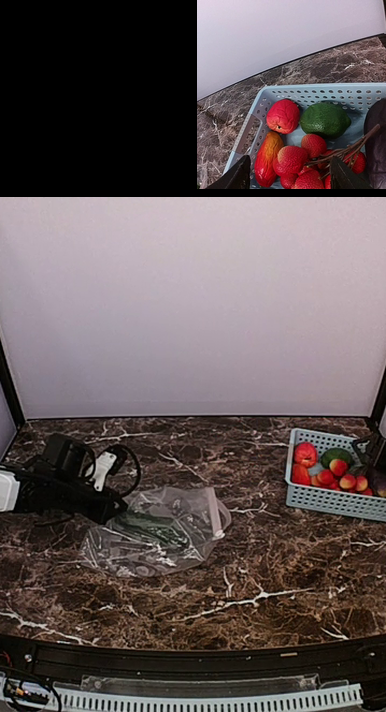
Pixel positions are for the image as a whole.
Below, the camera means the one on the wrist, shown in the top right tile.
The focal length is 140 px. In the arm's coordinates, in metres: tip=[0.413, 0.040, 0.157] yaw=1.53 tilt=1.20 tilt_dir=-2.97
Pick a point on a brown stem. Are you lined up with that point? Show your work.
Brown stem: at (348, 149)
Spot straight below the gripper: (322, 172)
Gap right in the picture ≈ 0.039 m
Gap up in the picture ≈ 0.020 m
Picture right, in the arm's axes = (cos(yaw), sin(yaw)) = (cos(1.53), sin(1.53)) = (0.041, 0.999)
Picture up, in the arm's axes = (-sin(yaw), cos(yaw)) = (-0.999, 0.041)
Move = gap right × picture right + gap up × picture up = 0.039 × (0.041, 0.999) + 0.020 × (-0.999, 0.041) = (-0.018, 0.040) m
New position = tip + move = (0.413, 0.040) + (-0.018, 0.040) = (0.395, 0.080) m
Distance to move = √((-0.018)² + 0.040²) = 0.044 m
Lined up (within 0.02 m)? 0.044 ≥ 0.02, so no
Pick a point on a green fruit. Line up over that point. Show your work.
Green fruit: at (325, 119)
Spot straight below the gripper: (322, 172)
Gap right in the picture ≈ 0.013 m
Gap up in the picture ≈ 0.079 m
Picture right, in the arm's axes = (cos(yaw), sin(yaw)) = (cos(1.53), sin(1.53)) = (0.041, 0.999)
Picture up, in the arm's axes = (-sin(yaw), cos(yaw)) = (-0.999, 0.041)
Move = gap right × picture right + gap up × picture up = 0.013 × (0.041, 0.999) + 0.079 × (-0.999, 0.041) = (-0.078, 0.016) m
New position = tip + move = (0.413, 0.040) + (-0.078, 0.016) = (0.335, 0.056) m
Distance to move = √((-0.078)² + 0.016²) = 0.080 m
Lined up before moving (within 0.02 m)? 0.080 ≥ 0.02, so no
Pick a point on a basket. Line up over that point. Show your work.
Basket: at (325, 91)
Spot straight below the gripper: (322, 172)
Gap right in the picture ≈ 0.023 m
Gap up in the picture ≈ 0.120 m
Picture right, in the arm's axes = (cos(yaw), sin(yaw)) = (cos(1.53), sin(1.53)) = (0.041, 0.999)
Picture up, in the arm's axes = (-sin(yaw), cos(yaw)) = (-0.999, 0.041)
Move = gap right × picture right + gap up × picture up = 0.023 × (0.041, 0.999) + 0.120 × (-0.999, 0.041) = (-0.119, 0.028) m
New position = tip + move = (0.413, 0.040) + (-0.119, 0.028) = (0.294, 0.068) m
Distance to move = √((-0.119)² + 0.028²) = 0.122 m
Lined up before moving (within 0.02 m)? 0.122 ≥ 0.02, so no
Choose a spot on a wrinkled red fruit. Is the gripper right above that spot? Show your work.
Wrinkled red fruit: at (283, 115)
Spot straight below the gripper: (322, 172)
Gap right in the picture ≈ -0.060 m
Gap up in the picture ≈ 0.105 m
Picture right, in the arm's axes = (cos(yaw), sin(yaw)) = (cos(1.53), sin(1.53)) = (0.041, 0.999)
Picture up, in the arm's axes = (-sin(yaw), cos(yaw)) = (-0.999, 0.041)
Move = gap right × picture right + gap up × picture up = -0.060 × (0.041, 0.999) + 0.105 × (-0.999, 0.041) = (-0.107, -0.056) m
New position = tip + move = (0.413, 0.040) + (-0.107, -0.056) = (0.306, -0.016) m
Distance to move = √((-0.107)² + (-0.056)²) = 0.121 m
Lined up (within 0.02 m)? 0.121 ≥ 0.02, so no
